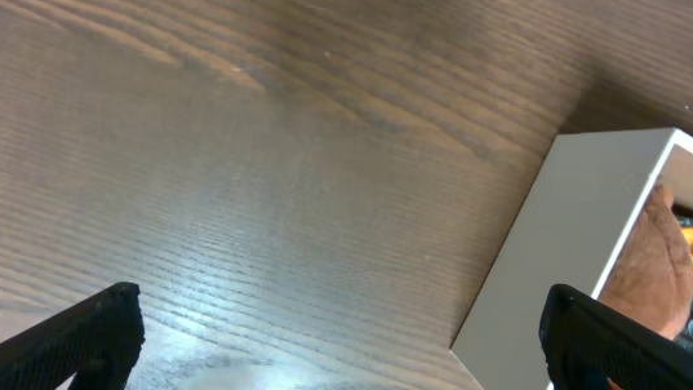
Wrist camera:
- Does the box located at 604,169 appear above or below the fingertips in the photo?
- In the photo, the box located at 604,169 is above the fingertips.
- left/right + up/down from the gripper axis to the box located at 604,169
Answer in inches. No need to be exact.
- Aligning the claw with the box located at 604,169 in the gripper frame takes 7 inches to the right and 2 inches down.
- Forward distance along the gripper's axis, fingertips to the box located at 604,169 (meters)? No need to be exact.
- I'd say 0.16 meters.
